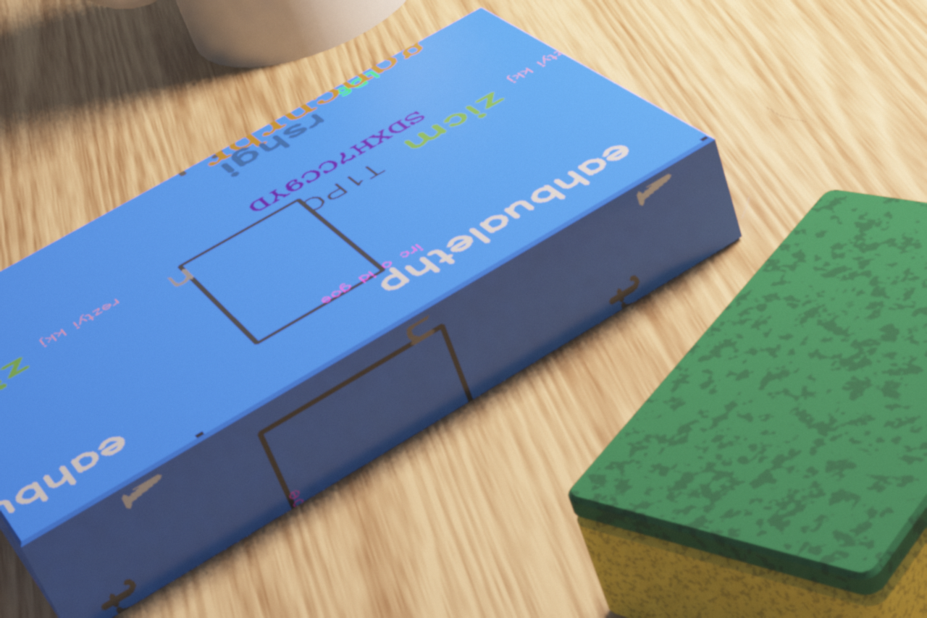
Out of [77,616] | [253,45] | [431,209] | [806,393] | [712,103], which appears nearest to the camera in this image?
[806,393]

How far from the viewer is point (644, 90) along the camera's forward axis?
63.9cm

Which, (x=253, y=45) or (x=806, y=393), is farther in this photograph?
(x=253, y=45)

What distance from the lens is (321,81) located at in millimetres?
706

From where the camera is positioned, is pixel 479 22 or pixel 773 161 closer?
pixel 773 161

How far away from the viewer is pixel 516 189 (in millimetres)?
553

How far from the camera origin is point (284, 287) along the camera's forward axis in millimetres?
548

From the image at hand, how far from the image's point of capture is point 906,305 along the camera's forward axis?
0.461 metres

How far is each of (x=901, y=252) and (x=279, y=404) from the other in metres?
0.149

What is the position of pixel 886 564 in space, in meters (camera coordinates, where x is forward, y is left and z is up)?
(0.403, -0.079, -0.048)

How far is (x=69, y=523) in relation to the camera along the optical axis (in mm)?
497

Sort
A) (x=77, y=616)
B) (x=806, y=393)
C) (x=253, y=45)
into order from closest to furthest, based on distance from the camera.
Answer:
(x=806, y=393) < (x=77, y=616) < (x=253, y=45)

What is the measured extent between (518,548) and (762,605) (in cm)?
8.0

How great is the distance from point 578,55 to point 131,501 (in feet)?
0.769

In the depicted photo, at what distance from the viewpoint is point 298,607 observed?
1.630ft

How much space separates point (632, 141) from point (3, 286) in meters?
0.177

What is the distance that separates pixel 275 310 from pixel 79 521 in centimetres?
7.7

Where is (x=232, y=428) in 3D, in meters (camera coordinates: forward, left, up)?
(0.509, 0.054, -0.028)

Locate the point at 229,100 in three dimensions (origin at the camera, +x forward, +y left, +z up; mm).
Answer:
(714, 77, 69)

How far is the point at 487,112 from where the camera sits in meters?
0.589

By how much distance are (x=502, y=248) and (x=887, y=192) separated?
105 millimetres

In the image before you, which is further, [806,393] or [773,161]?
[773,161]

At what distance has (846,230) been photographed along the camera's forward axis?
49.0 cm
